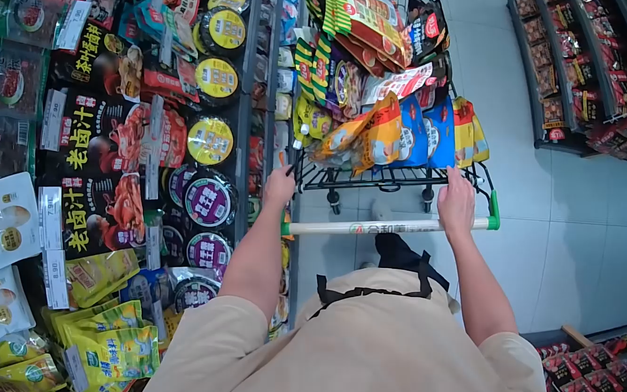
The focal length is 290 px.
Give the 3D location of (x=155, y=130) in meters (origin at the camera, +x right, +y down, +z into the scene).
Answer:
(-0.352, -0.154, 0.573)

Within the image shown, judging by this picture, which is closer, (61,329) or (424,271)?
(61,329)

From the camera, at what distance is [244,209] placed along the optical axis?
3.252ft

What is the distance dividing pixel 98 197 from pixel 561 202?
87.99 inches

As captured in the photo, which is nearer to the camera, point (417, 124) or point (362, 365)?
point (362, 365)

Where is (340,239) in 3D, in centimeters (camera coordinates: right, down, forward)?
(14.7, 23.5, 156.2)

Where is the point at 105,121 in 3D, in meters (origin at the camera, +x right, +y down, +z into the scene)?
(-0.422, -0.162, 0.467)

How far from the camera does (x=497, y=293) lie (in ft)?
1.23

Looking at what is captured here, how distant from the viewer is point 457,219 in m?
0.54

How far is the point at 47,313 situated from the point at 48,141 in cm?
38.7

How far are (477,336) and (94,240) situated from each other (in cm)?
69.3

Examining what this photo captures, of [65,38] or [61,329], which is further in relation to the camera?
[61,329]

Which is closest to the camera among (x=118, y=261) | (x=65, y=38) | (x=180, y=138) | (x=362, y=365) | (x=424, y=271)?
(x=362, y=365)

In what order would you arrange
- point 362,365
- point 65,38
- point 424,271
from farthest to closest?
1. point 424,271
2. point 65,38
3. point 362,365

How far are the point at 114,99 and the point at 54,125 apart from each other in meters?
0.19

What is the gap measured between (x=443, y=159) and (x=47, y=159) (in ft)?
2.77

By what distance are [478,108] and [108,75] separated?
5.714 feet

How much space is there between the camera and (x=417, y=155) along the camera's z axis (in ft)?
2.17

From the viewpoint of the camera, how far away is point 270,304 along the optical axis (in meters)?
0.37

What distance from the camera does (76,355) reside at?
12.84 inches

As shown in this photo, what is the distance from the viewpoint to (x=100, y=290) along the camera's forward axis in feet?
1.62

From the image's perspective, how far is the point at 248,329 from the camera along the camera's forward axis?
0.30 metres

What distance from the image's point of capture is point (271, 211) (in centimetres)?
57.4
